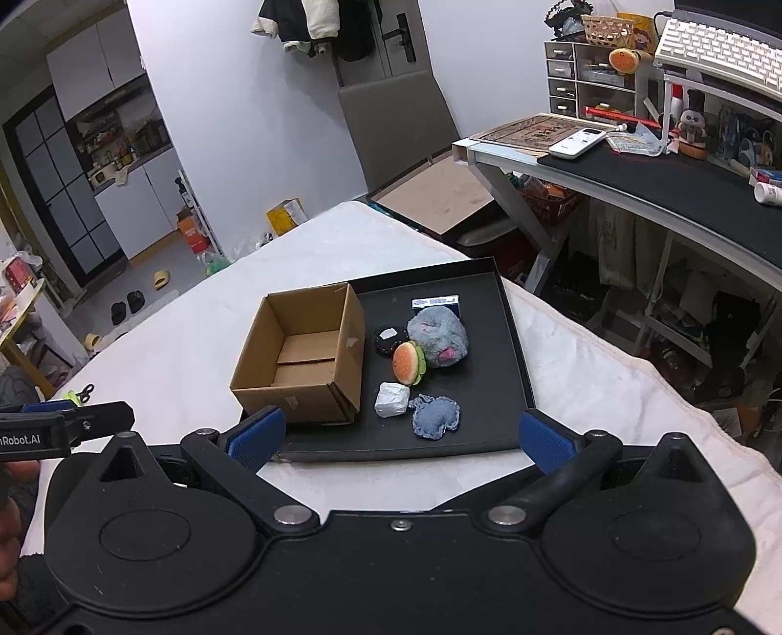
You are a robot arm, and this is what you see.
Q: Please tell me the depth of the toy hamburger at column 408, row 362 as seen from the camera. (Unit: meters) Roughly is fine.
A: 0.50
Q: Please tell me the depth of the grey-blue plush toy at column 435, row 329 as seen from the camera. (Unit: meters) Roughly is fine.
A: 0.50
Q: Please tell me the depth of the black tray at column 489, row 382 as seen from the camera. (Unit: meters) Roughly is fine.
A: 0.49
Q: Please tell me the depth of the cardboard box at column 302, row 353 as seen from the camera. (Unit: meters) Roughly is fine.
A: 0.59
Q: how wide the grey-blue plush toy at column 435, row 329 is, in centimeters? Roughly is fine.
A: 7
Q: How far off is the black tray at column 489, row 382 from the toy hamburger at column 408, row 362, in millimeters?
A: 117
